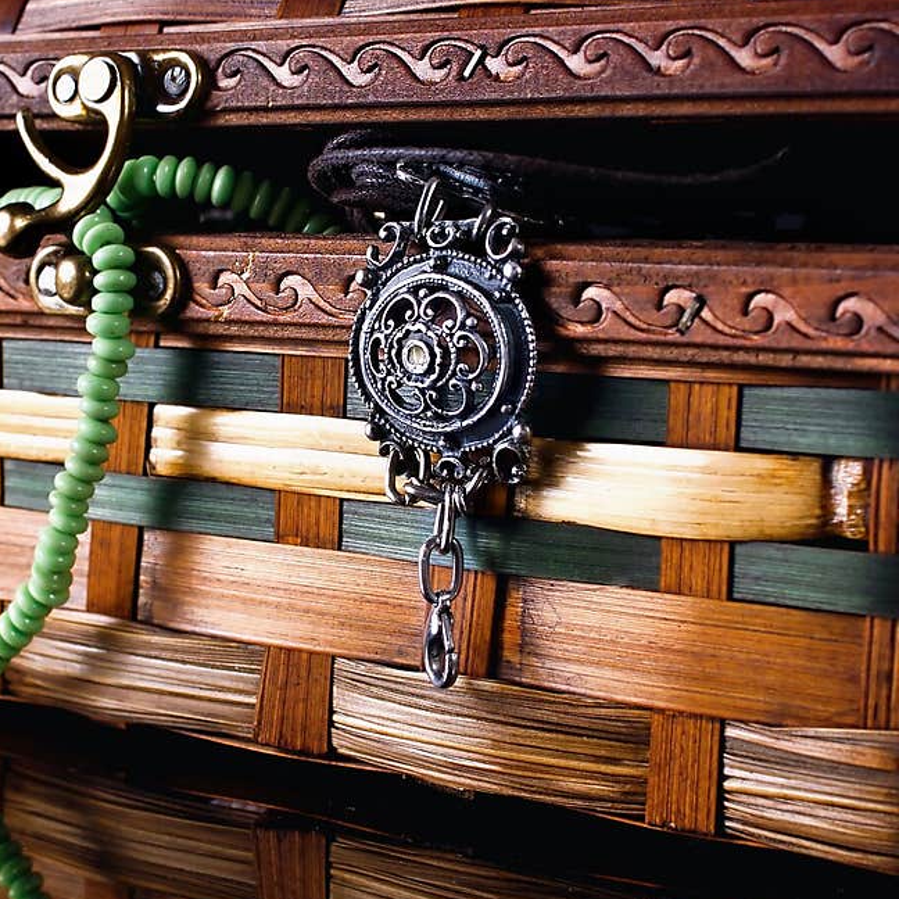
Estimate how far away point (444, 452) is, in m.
0.28
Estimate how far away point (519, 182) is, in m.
0.28
